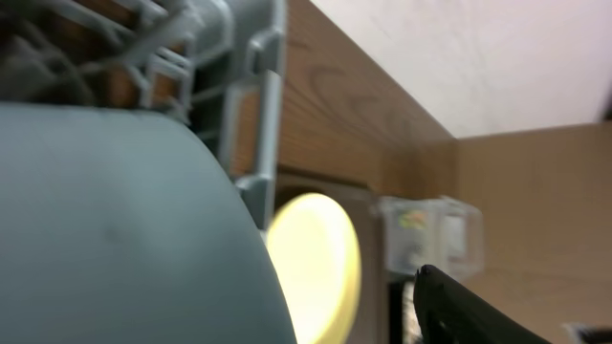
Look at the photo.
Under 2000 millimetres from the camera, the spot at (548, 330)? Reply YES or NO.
YES
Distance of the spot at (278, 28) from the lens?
Approximately 198 millimetres
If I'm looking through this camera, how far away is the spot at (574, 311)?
Approximately 820 millimetres
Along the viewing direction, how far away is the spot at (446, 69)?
Approximately 578 millimetres
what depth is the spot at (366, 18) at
Approximately 437 millimetres
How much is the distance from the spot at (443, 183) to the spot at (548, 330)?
Approximately 486 millimetres
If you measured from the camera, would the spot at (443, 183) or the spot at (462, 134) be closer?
The spot at (443, 183)
